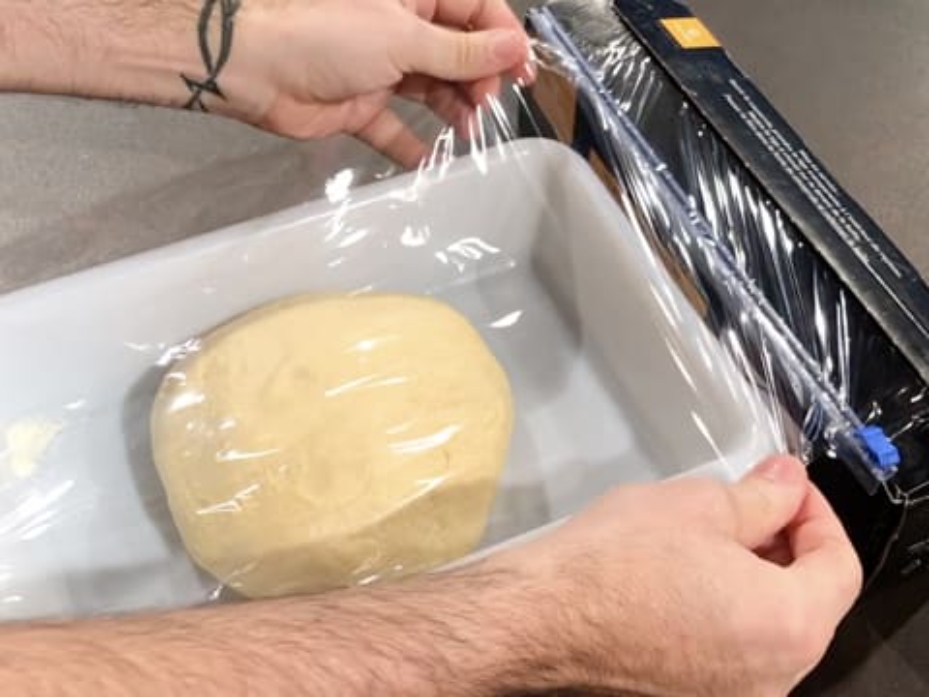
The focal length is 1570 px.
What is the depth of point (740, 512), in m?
0.716
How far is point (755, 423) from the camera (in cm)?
79.2
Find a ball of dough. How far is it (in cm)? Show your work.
Location: (333, 442)
Opposite edges: (163, 481), (511, 403)
Size in pixels = √((511 - 163)² + (481 - 403)²) = 357 px
True size ≈ 18.4 cm
Depth = focal length × true size / size in pixels = 1570 × 18.4 / 357 = 80.9 cm
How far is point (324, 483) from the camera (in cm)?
79.3
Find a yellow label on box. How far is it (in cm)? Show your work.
Location: (691, 33)
Opposite edges: (662, 22), (719, 45)
Size in pixels = √((719 - 662)² + (45 - 22)²) = 61 px
True size ≈ 3.6 cm
Depth = focal length × true size / size in pixels = 1570 × 3.6 / 61 = 92.7 cm
